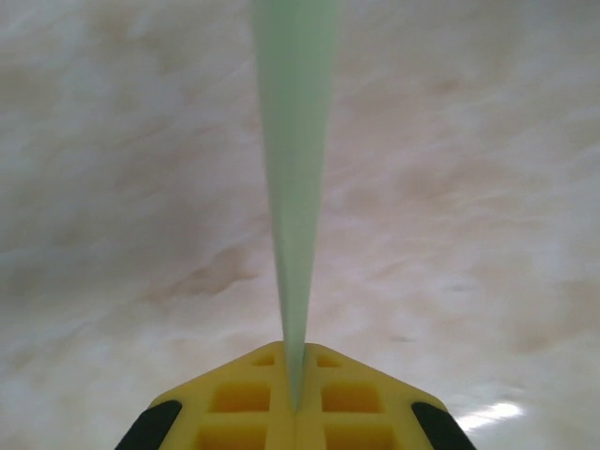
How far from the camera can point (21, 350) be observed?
0.812ft

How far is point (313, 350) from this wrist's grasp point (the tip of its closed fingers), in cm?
1.1

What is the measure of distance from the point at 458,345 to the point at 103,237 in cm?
25.7

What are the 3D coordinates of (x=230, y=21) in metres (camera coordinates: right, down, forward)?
(-0.050, -0.163, 0.287)

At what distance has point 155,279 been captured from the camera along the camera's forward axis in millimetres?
255

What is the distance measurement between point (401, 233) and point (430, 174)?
0.161ft

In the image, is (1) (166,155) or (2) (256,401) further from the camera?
(1) (166,155)

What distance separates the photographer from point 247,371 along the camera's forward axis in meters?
0.07

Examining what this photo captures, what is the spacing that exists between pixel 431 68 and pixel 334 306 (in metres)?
0.19

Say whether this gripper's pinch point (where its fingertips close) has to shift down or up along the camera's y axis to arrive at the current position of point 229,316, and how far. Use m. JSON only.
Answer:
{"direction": "down", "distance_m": 0.026}

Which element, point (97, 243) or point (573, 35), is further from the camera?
point (573, 35)

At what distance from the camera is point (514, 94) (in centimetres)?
27.7

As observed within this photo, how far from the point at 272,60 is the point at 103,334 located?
23.4 centimetres

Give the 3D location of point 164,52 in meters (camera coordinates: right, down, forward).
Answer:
(-0.100, -0.136, 0.283)

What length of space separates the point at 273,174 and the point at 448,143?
131 millimetres

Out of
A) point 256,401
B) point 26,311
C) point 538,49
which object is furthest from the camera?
point 538,49

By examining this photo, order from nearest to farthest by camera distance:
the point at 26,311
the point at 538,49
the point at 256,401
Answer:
the point at 256,401
the point at 26,311
the point at 538,49

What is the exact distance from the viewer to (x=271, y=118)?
279 millimetres

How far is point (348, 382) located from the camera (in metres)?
0.07

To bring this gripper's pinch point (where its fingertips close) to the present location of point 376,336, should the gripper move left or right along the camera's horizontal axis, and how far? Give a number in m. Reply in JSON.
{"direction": "right", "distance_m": 0.055}

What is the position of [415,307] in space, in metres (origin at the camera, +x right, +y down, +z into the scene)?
(0.083, 0.054, 0.251)

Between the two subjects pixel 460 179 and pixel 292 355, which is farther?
pixel 460 179

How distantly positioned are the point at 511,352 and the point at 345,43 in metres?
0.25

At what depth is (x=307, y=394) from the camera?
67 millimetres

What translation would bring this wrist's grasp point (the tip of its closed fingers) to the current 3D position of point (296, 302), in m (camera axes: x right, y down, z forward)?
(0.001, 0.017, 0.160)

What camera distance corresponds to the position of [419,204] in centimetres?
26.3

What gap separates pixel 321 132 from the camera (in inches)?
10.87
